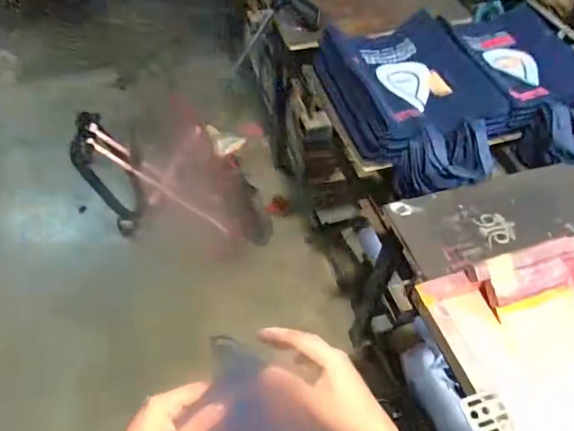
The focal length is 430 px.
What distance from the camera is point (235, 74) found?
212.7 centimetres

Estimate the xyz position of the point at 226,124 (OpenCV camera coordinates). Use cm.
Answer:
(-31.1, -45.7, 229.2)

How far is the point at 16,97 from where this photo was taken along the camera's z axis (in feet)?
6.447

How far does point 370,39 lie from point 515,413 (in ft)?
3.227

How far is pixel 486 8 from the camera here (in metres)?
1.704

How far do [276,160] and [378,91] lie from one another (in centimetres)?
121.3

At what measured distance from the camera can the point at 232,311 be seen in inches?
76.24

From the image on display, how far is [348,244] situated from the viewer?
1851mm

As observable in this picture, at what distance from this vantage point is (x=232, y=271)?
77.57 inches

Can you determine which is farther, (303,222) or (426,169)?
(303,222)

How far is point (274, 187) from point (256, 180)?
104mm

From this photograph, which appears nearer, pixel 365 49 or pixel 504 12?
pixel 365 49

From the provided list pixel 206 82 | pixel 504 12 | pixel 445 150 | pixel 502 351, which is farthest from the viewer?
pixel 206 82

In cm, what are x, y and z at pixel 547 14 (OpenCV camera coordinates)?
(92.0, -69.9, 158.5)

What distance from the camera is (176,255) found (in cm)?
201.2

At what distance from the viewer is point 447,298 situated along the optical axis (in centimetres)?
69.4

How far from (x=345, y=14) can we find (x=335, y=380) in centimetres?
133.5

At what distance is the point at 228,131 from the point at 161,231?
0.644m

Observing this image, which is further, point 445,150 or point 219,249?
point 219,249

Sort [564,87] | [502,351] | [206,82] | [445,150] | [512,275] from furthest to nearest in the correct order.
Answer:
[206,82], [564,87], [445,150], [512,275], [502,351]

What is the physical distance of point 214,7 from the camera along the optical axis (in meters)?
1.971

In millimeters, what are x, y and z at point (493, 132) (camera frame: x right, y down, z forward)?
(477, -187, 1006)

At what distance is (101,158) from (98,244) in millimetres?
610
